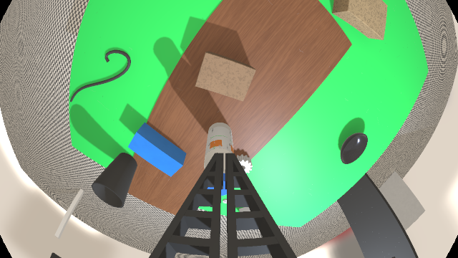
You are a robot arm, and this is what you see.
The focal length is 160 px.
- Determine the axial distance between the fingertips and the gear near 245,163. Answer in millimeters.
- 162 mm
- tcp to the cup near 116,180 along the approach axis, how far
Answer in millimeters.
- 88 mm
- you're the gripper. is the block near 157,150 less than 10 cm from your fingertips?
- no
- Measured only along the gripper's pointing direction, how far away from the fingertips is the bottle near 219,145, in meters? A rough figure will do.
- 0.11 m
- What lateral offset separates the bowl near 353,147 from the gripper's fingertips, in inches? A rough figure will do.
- right 13 in
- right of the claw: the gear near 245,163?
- yes
